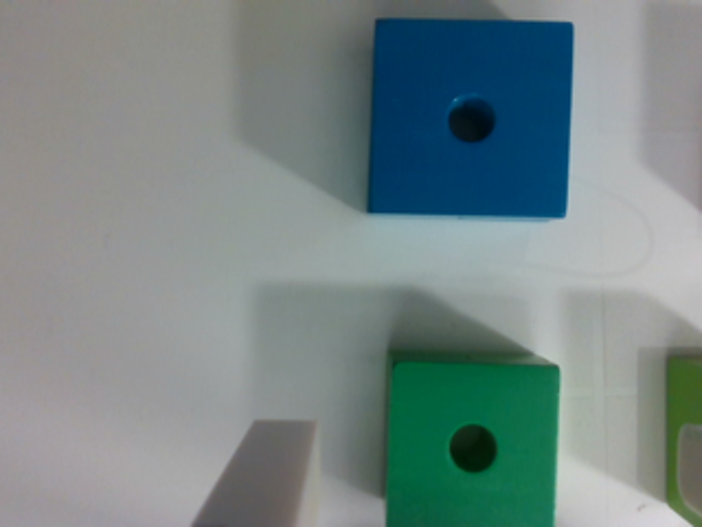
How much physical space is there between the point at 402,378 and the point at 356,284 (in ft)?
0.153

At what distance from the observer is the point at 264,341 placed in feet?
0.883

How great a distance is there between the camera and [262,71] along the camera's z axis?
0.879 ft

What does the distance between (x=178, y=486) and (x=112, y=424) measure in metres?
0.036

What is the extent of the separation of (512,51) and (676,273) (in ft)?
0.365

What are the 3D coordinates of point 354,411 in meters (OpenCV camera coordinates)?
(0.001, 0.060, 0.269)

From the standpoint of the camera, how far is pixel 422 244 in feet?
0.882

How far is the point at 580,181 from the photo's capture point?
26.9cm

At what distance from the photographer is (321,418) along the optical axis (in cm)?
26.9

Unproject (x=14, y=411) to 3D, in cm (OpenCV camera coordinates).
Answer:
(-13.4, 5.9, 26.9)

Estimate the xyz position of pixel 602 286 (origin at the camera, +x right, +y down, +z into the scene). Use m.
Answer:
(0.099, 0.010, 0.269)

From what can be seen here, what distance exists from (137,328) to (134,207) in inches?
1.89

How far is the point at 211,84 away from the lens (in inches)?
10.55

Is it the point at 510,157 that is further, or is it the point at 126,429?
the point at 126,429

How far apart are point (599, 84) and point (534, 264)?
75 mm

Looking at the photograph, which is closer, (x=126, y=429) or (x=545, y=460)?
(x=545, y=460)

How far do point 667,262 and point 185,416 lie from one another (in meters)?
0.201

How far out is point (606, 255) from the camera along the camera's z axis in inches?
10.59

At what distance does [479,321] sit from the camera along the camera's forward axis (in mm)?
269

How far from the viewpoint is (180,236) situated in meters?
0.268

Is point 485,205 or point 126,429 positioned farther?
point 126,429
